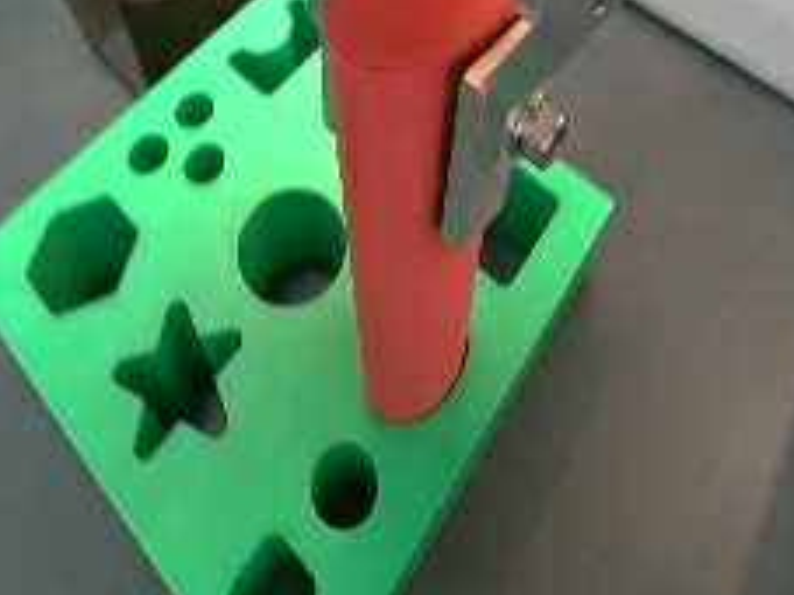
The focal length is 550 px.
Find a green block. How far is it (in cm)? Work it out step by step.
Position in the image: (148, 281)
Opposite edges: (50, 180), (466, 475)
Size in pixels = √((466 − 50)² + (475 − 180)²) = 510 px
Physical size ≈ 23.3 cm
Depth = focal length × physical size / size in pixels = 550 × 23.3 / 510 = 25.1 cm
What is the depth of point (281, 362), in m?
0.238
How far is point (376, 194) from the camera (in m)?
0.145
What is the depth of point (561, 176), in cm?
27.9
